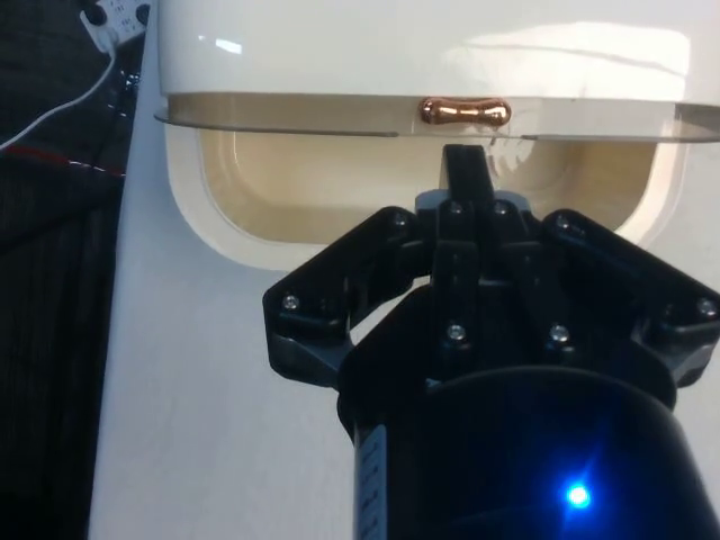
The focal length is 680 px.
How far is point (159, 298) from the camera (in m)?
0.638
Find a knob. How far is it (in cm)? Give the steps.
Position in the image: (466, 111)
Edge pixels: (418, 111), (511, 113)
Size in pixels = √((511 - 418)² + (113 - 111)²) = 93 px
True size ≈ 4.5 cm
Distance from the camera = focal length × true size / size in pixels = 680 × 4.5 / 93 = 32.9 cm
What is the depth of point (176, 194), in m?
0.466
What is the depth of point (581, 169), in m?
0.599
